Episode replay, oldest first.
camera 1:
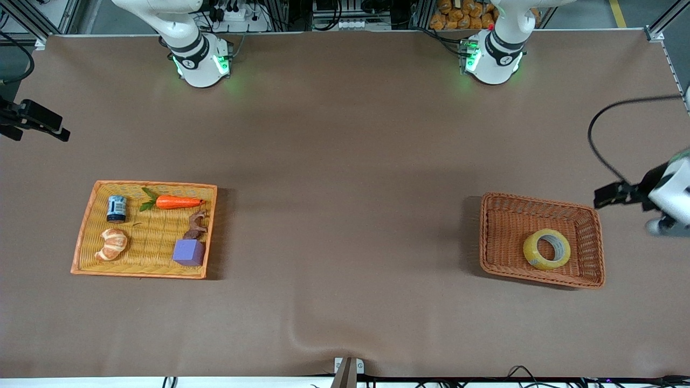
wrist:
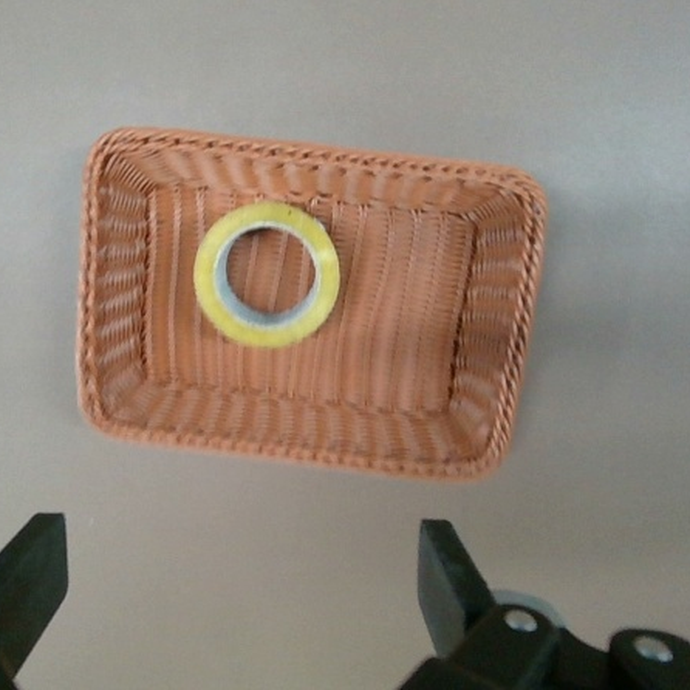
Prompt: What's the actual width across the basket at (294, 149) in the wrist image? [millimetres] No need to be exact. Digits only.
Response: 243

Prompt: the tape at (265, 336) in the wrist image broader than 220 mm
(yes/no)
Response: No

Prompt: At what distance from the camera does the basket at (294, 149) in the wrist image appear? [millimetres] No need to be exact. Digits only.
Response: 434

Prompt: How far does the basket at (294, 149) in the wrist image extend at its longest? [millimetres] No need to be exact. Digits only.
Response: 342

